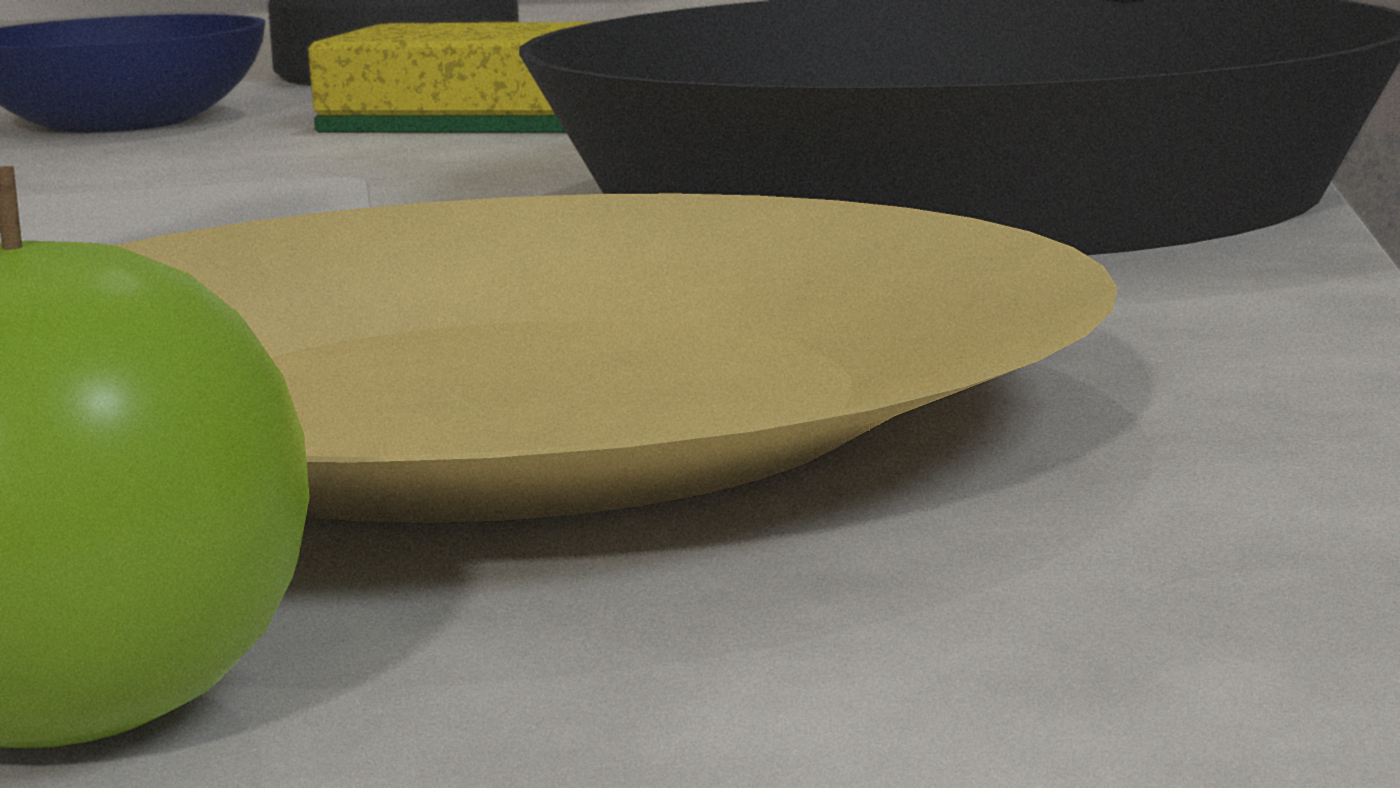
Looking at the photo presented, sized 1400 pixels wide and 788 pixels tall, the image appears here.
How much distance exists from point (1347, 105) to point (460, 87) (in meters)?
0.331

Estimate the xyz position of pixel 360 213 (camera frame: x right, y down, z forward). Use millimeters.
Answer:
(-76, -40, 569)

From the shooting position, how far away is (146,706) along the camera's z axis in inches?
12.33

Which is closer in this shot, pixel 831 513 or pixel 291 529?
pixel 291 529

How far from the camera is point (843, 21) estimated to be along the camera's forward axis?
79.8 centimetres

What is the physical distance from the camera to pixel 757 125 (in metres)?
0.597

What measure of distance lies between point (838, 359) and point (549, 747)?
186mm

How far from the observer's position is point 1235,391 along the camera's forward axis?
478mm

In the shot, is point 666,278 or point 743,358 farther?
point 666,278

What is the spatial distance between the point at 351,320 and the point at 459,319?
0.074 ft

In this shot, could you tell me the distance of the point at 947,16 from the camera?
2.626 ft

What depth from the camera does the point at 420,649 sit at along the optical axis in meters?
0.356

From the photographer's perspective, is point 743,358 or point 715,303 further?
point 715,303

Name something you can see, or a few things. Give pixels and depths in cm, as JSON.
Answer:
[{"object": "plate", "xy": [620, 338], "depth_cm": 51.8}, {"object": "pan", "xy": [983, 137], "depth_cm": 58.4}]

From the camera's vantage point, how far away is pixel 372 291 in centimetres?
54.5

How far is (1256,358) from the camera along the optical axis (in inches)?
19.77

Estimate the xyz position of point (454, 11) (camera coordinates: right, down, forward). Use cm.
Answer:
(-9.6, -14.9, 99.2)

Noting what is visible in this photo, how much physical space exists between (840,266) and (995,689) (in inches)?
8.26
